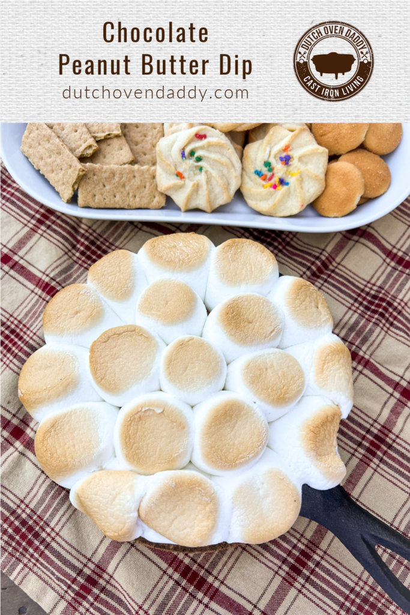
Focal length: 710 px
Give me the depth of the graham cracker at x=120, y=187. [mm] about 504 mm
What is the distance between the toasted marshmallow at x=310, y=441 and the swirled butter cookie at x=283, y=172, measured point to point (mm)? about 199 mm
i need the depth for the toasted marshmallow at x=310, y=441
[mm] about 420 mm
Say which is more distant from the camera: the surface at x=106, y=388 or the surface at x=74, y=202. the surface at x=74, y=202
camera-to-swirled butter cookie at x=283, y=172 minus camera-to-surface at x=216, y=407 (mm)? about 94 mm
In this picture, how far from the camera is the surface at x=187, y=519 (mm)? about 408 mm
How far from the surface at x=106, y=388 is the graham cracker at x=120, y=187 (mm)? about 156 mm
